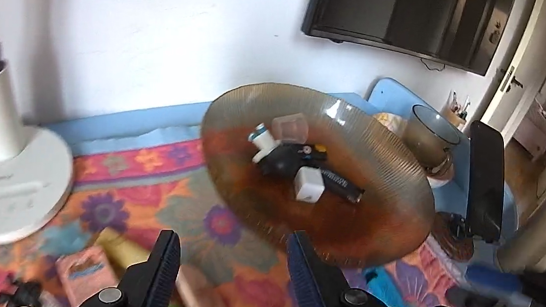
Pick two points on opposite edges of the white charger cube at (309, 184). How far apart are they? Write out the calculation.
Physical size ≈ 4.1 cm
Opposite edges: (309, 167), (309, 202)
Size in pixels = 202 - 167 = 35 px
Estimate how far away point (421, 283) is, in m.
0.28
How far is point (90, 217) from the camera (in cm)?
26.6
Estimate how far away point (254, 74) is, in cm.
48.4
